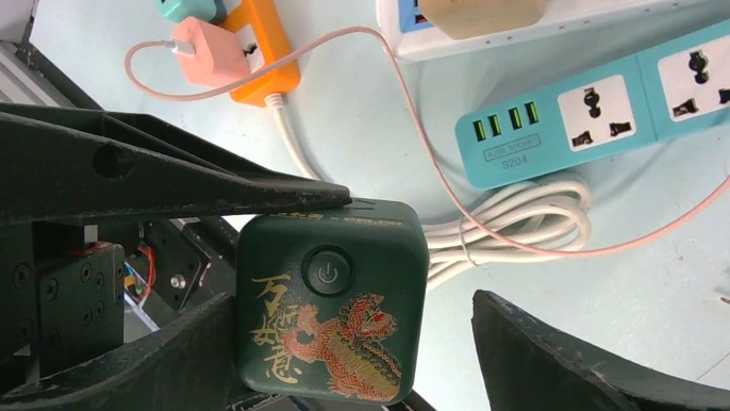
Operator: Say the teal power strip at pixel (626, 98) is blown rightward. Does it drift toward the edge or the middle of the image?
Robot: the edge
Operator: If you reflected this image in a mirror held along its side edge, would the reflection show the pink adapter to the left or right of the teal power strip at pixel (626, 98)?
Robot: right
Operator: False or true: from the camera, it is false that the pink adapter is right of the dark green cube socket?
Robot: true
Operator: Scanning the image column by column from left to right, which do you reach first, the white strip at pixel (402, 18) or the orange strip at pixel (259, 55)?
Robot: the orange strip
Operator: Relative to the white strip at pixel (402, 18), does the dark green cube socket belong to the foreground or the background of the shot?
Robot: the foreground
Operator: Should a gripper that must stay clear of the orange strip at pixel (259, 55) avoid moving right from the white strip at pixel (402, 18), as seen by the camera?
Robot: no
